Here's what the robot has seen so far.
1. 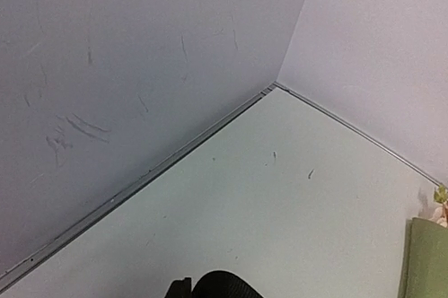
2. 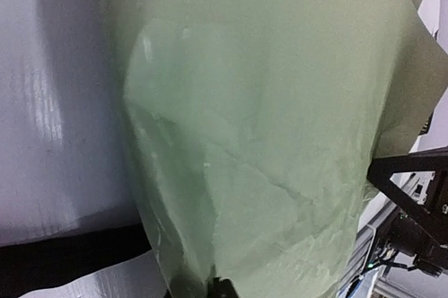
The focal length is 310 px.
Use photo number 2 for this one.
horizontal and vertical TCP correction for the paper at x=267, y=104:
Right by 2.7cm, up by 4.2cm
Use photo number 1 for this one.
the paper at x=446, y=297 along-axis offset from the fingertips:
7.9cm
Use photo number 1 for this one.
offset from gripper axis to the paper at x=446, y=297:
Right by 28.6cm, down by 19.4cm
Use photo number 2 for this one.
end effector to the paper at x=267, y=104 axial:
6.3cm
